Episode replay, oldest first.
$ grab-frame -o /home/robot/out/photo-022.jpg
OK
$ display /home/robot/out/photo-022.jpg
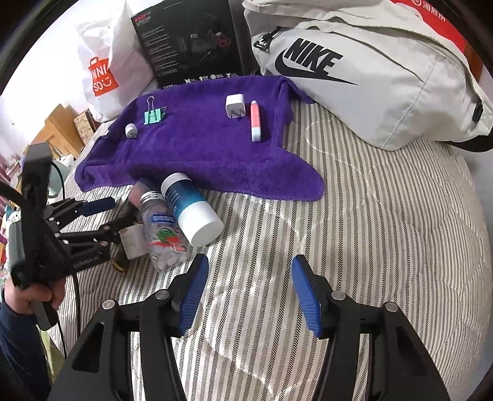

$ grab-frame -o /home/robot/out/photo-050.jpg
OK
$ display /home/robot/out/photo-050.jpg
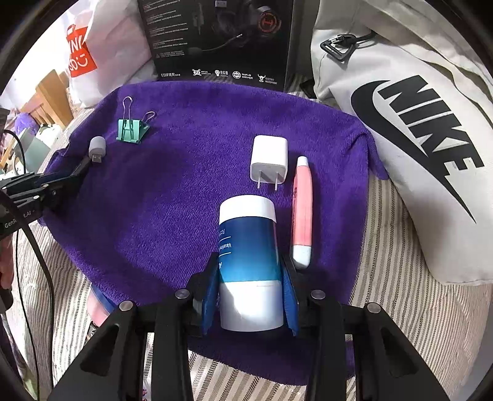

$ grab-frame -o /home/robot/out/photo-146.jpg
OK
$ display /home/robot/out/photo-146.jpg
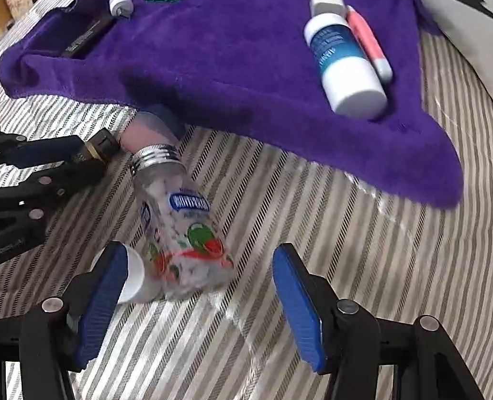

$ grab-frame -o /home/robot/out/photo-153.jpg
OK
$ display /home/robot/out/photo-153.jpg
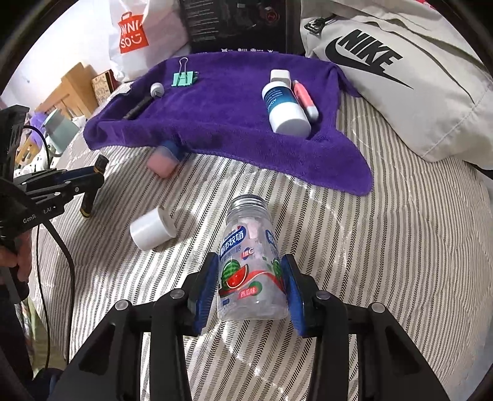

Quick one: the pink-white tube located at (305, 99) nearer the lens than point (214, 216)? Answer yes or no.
no

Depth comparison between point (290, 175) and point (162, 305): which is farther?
Of point (290, 175) and point (162, 305), the more distant from the viewpoint is point (290, 175).

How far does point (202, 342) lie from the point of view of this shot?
Measured from the camera, point (202, 342) is 0.115 metres away.

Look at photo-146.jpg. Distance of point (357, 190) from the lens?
Point (357, 190) is at a depth of 0.167 metres.

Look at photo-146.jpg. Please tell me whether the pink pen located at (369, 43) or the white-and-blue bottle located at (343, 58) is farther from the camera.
Comparing the white-and-blue bottle located at (343, 58) and the pink pen located at (369, 43), the more distant object is the pink pen.

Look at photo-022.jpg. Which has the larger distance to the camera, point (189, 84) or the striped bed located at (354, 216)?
Looking at point (189, 84) and the striped bed located at (354, 216), the one further back is point (189, 84).

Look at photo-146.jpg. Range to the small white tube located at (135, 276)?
The camera sees the small white tube located at (135, 276) at a depth of 0.131 metres.

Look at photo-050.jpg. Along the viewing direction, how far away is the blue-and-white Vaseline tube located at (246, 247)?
The range from the camera to the blue-and-white Vaseline tube located at (246, 247) is 0.096 metres.

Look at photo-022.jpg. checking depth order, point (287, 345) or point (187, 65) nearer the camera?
When point (287, 345) and point (187, 65) are compared by distance to the camera, the closer is point (287, 345).

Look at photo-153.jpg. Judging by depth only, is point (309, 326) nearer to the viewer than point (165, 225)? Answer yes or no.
yes

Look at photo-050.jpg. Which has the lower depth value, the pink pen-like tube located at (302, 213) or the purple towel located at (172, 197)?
From the camera's viewpoint, the closer of the pink pen-like tube located at (302, 213) and the purple towel located at (172, 197) is the pink pen-like tube.

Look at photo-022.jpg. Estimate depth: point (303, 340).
The photo places point (303, 340) at a depth of 0.126 metres.

